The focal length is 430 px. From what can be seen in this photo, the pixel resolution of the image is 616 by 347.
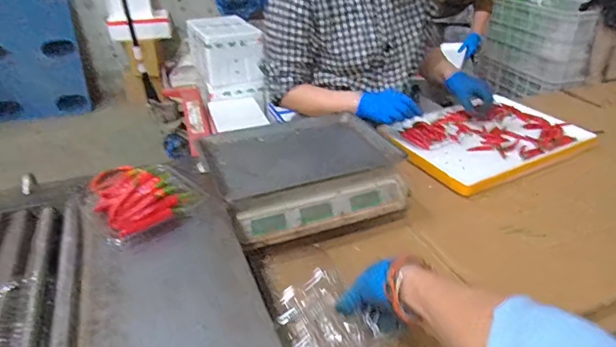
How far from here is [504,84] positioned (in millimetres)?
2150

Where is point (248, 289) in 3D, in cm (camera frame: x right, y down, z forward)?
(-6.2, 11.9, 44.5)

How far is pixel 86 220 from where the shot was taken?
0.535 meters

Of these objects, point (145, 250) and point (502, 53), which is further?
point (502, 53)

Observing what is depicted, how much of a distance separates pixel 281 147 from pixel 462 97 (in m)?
0.514

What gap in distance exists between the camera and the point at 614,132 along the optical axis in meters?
1.153

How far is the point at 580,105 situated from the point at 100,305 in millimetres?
1328

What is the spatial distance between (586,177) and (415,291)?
0.615 meters

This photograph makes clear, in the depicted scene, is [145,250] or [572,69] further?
[572,69]

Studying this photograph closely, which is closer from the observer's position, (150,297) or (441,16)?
(150,297)

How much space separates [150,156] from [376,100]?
6.641 ft

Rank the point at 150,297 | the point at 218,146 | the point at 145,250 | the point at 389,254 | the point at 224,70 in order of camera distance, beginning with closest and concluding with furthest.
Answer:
the point at 150,297, the point at 145,250, the point at 389,254, the point at 218,146, the point at 224,70

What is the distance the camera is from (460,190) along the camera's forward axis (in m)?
0.848

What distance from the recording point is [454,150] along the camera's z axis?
952mm

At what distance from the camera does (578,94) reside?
1.245m

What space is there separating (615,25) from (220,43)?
189.3cm

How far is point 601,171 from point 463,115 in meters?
0.319

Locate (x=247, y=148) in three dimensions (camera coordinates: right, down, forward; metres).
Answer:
(-0.116, -0.047, 0.828)

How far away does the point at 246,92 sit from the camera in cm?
260.3

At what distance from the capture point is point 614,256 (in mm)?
729

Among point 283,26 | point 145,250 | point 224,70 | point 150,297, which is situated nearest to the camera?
point 150,297

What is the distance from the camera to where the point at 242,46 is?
8.207ft

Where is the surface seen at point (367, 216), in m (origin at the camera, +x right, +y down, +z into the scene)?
(0.101, 0.072, 0.731)
